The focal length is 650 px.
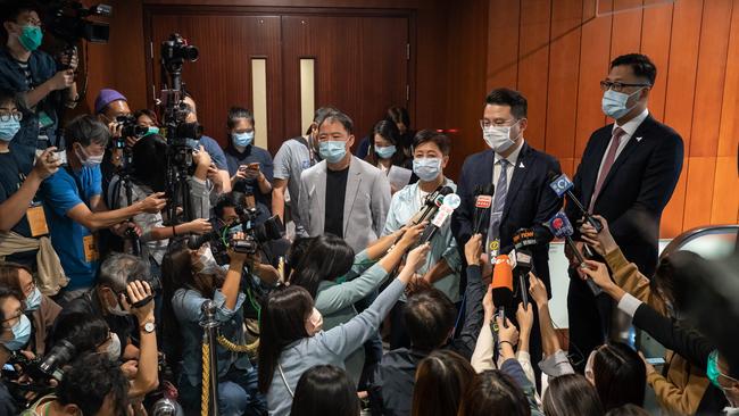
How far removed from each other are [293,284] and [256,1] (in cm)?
319

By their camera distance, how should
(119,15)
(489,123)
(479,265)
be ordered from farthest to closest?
(119,15) > (489,123) > (479,265)

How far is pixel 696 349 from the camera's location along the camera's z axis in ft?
6.18

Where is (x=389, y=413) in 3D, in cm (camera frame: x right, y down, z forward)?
(6, 66, 206)

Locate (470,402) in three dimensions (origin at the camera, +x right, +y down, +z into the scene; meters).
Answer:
(0.25, 0.48, 1.60)

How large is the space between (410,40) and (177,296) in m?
3.43

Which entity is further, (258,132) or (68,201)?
(258,132)

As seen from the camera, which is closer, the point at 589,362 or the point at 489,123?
the point at 589,362

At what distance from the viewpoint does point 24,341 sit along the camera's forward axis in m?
2.16

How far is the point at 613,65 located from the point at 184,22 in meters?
3.28

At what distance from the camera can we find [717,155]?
461 cm

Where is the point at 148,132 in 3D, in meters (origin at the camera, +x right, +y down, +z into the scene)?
(-1.09, -0.37, 3.19)

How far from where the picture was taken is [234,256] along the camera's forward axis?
2354 mm

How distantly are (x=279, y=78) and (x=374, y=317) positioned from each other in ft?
10.7

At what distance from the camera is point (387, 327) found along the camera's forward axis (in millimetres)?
3686

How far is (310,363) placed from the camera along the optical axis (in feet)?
7.00

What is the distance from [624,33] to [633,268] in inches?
98.8

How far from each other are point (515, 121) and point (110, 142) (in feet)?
6.64

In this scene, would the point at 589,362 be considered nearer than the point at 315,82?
Yes

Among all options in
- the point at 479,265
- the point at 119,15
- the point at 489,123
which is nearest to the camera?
the point at 479,265

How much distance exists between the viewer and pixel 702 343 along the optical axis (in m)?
1.85

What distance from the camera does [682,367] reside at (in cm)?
200

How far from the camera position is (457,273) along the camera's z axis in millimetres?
2973
